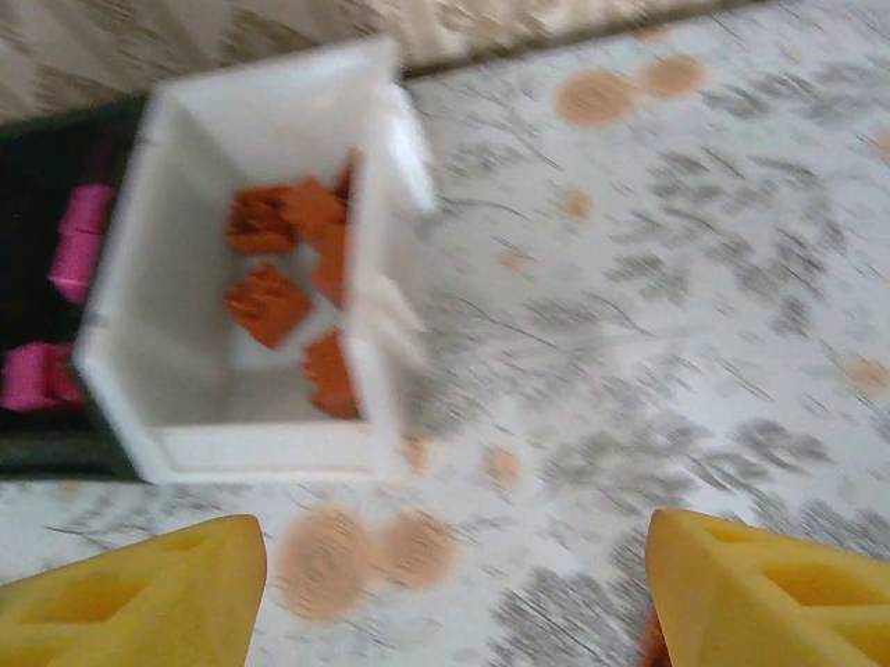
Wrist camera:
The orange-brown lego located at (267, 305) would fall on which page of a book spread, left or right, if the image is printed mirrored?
Right
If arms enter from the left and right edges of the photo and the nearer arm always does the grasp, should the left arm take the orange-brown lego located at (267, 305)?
Yes
